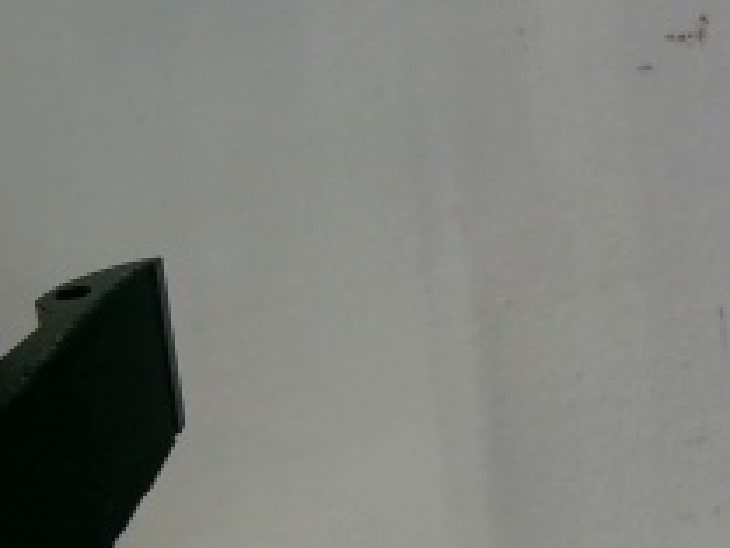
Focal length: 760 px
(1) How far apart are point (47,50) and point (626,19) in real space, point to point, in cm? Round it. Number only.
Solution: 19
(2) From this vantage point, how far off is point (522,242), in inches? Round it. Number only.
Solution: 10
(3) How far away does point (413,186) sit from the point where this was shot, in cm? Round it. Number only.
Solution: 25
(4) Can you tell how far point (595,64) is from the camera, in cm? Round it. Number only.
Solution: 24
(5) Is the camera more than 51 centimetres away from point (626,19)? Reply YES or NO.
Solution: NO
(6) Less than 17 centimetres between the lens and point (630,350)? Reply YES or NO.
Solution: NO
